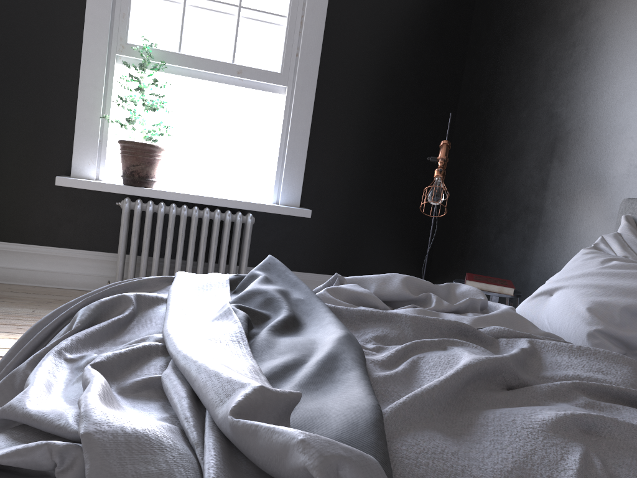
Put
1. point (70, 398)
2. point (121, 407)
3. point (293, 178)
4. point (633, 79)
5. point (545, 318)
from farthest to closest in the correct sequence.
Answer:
1. point (293, 178)
2. point (633, 79)
3. point (545, 318)
4. point (70, 398)
5. point (121, 407)

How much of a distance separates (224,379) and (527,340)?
1.18m

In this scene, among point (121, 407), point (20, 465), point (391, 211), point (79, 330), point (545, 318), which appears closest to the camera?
point (20, 465)

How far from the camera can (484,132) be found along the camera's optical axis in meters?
4.64

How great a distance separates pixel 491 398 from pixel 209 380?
750mm

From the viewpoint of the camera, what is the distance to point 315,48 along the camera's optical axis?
4.60m

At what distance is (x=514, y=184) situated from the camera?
4.14 metres

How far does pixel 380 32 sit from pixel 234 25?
1290 millimetres

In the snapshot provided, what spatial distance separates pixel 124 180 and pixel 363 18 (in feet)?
8.05

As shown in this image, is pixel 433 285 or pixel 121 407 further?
pixel 433 285

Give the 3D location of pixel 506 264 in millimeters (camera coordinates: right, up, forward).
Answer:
(1407, -111, 4124)

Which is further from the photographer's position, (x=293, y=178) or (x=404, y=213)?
(x=404, y=213)

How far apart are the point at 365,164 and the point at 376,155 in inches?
5.1

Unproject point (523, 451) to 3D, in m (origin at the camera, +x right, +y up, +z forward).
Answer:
(0.41, -0.40, 1.10)

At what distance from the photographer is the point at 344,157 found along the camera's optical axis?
16.2 feet

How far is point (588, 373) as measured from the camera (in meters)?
1.61

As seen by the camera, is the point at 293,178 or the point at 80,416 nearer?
the point at 80,416

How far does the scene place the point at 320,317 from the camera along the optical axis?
172cm

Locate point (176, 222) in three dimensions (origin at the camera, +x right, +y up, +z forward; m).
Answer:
(-1.21, 0.23, 4.68)

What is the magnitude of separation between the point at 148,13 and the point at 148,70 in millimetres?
479

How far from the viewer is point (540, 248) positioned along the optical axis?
148 inches

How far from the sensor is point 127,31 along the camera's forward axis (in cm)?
427

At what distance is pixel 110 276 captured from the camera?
458cm
